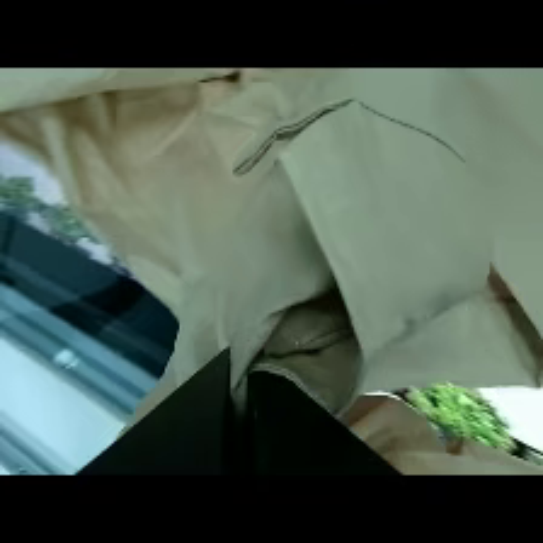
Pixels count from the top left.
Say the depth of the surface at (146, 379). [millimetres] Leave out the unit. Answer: 455
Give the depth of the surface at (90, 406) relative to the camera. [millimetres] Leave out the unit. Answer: 479
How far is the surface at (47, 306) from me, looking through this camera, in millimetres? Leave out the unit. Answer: 502
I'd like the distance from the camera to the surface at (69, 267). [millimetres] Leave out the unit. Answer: 494
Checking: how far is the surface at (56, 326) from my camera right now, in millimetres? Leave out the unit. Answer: 498
